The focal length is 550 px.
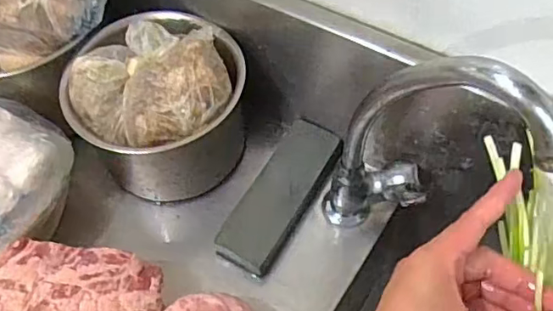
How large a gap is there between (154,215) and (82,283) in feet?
0.394

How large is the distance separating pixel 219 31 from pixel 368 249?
0.785ft

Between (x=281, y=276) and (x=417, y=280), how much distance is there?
0.645 feet

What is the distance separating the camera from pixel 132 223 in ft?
1.653

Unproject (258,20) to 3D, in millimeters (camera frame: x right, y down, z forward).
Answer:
(-18, -132, 542)

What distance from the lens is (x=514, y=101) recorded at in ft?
0.904

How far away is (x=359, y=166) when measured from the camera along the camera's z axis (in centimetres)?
44.9

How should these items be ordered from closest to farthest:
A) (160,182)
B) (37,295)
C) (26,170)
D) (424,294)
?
(424,294)
(37,295)
(26,170)
(160,182)

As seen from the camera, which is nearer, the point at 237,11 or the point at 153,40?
the point at 153,40

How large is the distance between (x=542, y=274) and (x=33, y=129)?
39.6cm

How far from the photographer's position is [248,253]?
46.8 centimetres

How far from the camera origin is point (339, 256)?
0.491m

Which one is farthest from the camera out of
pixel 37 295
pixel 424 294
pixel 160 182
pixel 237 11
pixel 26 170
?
pixel 237 11

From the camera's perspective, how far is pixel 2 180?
0.434 metres

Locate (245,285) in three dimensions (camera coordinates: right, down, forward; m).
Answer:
(-0.027, 0.114, 0.486)

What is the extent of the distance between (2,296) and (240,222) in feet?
0.633

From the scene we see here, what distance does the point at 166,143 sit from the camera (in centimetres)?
45.1

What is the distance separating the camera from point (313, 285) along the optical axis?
0.479 metres

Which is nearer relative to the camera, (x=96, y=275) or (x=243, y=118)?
(x=96, y=275)

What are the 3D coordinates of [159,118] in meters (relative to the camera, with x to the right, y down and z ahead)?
(-0.094, -0.030, 0.447)

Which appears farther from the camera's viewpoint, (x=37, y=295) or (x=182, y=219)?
(x=182, y=219)

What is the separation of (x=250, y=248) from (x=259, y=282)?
39mm

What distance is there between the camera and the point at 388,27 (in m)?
0.438
